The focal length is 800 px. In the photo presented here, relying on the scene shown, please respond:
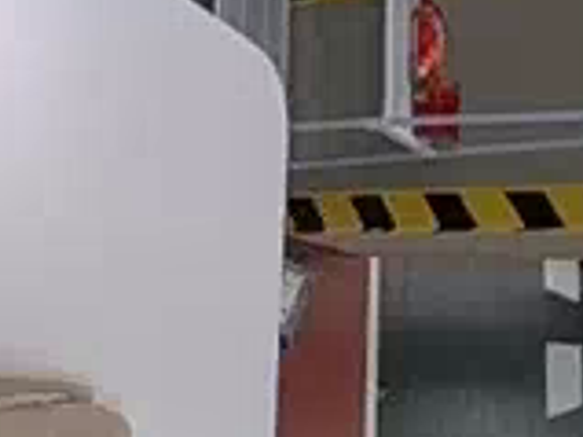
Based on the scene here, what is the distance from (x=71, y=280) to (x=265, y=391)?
0.16 metres

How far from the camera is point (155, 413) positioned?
32.8 cm

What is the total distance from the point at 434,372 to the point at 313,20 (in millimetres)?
2018

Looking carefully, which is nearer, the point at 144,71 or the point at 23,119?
the point at 23,119

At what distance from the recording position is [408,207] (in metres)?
1.99

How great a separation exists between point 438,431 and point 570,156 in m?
2.13

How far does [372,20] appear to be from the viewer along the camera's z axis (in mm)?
2088

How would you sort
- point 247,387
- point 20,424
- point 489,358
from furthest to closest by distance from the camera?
point 489,358 > point 247,387 > point 20,424

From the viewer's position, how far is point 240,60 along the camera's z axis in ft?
1.30

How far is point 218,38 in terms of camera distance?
378mm

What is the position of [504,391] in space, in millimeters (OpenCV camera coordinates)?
(1215, 1002, 4912)

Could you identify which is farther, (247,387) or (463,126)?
(463,126)

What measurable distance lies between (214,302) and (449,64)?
5.651 feet

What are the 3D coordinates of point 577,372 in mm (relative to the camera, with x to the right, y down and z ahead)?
(2527, 1377, 7642)

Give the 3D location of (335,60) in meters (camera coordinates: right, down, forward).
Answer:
(0.109, -0.419, 2.124)

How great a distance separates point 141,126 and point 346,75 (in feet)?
5.99

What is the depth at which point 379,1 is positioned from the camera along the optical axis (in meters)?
2.09

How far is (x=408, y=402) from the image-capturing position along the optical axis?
10.959 ft

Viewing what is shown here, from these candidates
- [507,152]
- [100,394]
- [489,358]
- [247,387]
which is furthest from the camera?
[489,358]

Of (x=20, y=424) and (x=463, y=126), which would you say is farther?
(x=463, y=126)

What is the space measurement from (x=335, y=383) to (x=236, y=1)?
4.315 ft

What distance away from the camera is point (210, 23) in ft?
1.23

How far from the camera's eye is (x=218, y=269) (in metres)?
0.37
